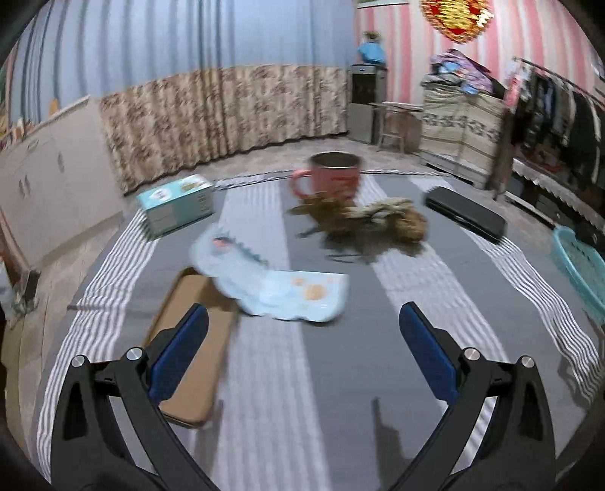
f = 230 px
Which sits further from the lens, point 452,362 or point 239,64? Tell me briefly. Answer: Point 239,64, by depth.
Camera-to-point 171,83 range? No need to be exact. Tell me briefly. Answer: The depth is 147 cm.
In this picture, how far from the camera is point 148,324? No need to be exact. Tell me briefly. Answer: 17 cm.
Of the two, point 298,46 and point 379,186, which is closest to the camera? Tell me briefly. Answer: That's point 379,186.
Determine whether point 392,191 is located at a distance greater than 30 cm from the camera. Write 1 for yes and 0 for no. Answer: 1
